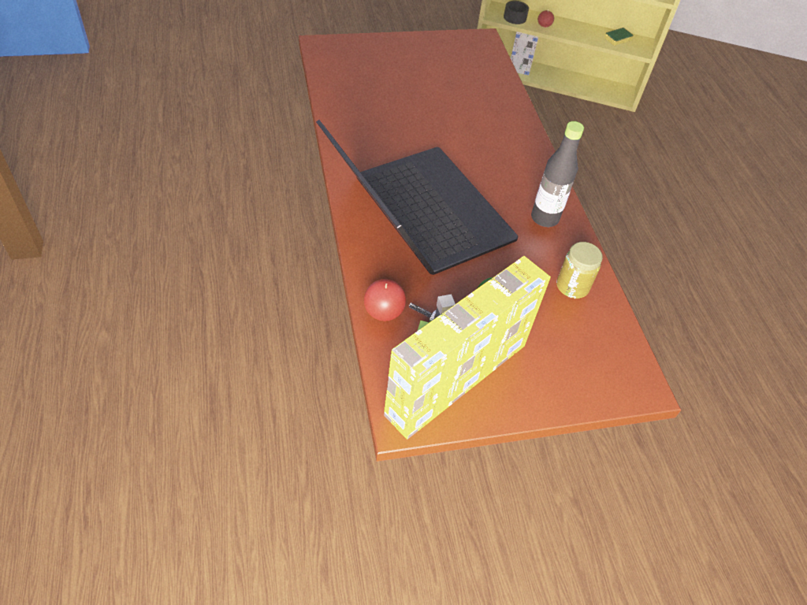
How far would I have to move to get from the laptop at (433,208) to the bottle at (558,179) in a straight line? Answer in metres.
0.25
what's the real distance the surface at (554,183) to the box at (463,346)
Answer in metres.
0.49
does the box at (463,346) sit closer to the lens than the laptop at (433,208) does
Yes.
